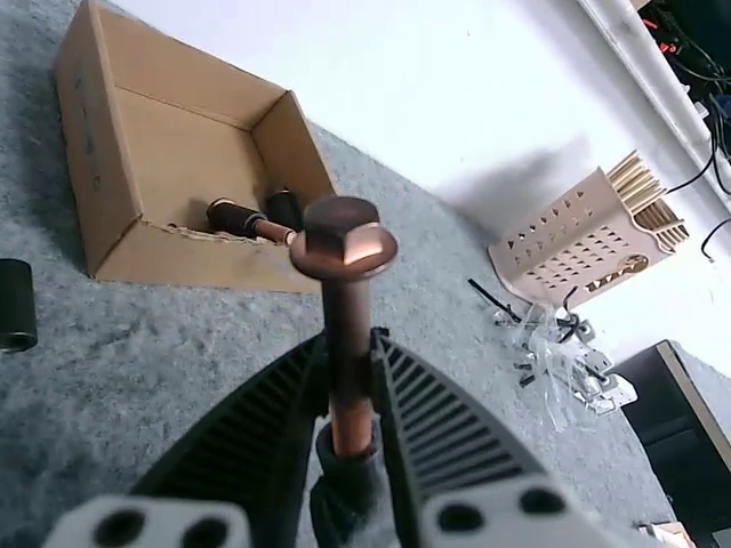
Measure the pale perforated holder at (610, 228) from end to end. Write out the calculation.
Actual size ≈ 19.8 cm
Edges: (505, 284), (661, 197)
Apparent size = √((661 − 505)² + (284 − 197)²) = 179 px
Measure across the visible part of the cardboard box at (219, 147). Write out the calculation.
Actual size ≈ 15.5 cm
Edges: (65, 138), (317, 153)
Apparent size = √((317 − 65)² + (153 − 138)²) = 252 px
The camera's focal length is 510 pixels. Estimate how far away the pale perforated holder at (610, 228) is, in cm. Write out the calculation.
Distance from the camera = focal length × actual size ÷ apparent size = 510 × 19.8 ÷ 179 = 56.4 cm
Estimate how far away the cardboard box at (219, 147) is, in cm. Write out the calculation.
Distance from the camera = focal length × actual size ÷ apparent size = 510 × 15.5 ÷ 252 = 31.4 cm
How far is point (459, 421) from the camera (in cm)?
9.9
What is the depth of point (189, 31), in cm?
41.8
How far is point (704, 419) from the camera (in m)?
1.024
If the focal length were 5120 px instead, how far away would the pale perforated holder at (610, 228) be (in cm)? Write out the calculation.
Distance from the camera = focal length × actual size ÷ apparent size = 5120 × 19.8 ÷ 179 = 566.3 cm
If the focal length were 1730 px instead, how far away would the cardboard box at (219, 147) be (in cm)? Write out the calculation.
Distance from the camera = focal length × actual size ÷ apparent size = 1730 × 15.5 ÷ 252 = 106.4 cm
